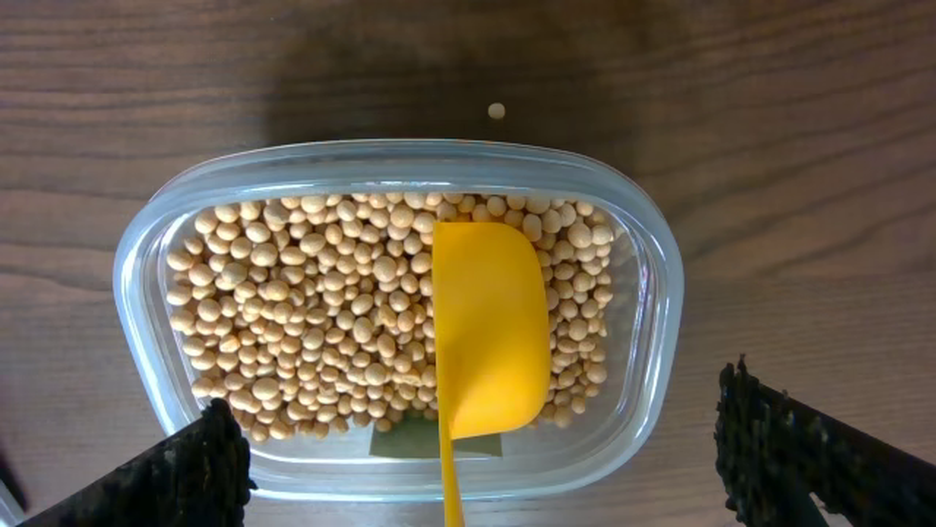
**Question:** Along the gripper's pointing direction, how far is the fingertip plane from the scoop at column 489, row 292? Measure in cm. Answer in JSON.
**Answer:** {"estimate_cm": 4.3}

